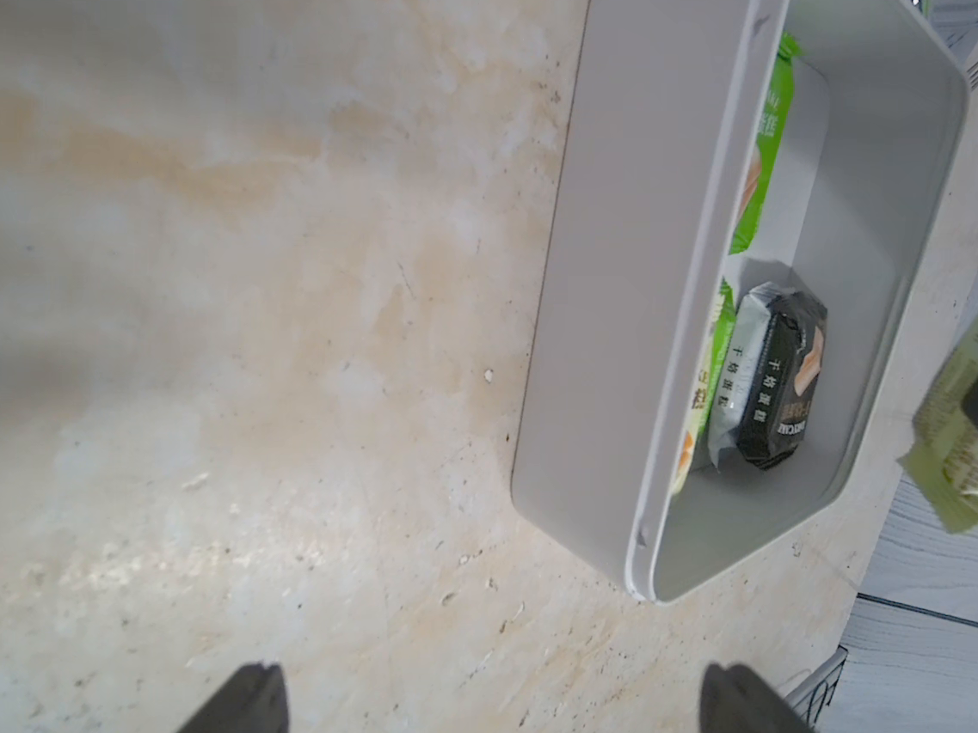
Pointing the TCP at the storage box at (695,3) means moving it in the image up.
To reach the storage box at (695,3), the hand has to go right.
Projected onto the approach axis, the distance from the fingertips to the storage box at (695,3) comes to 10.2 cm.
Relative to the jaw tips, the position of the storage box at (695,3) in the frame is higher.
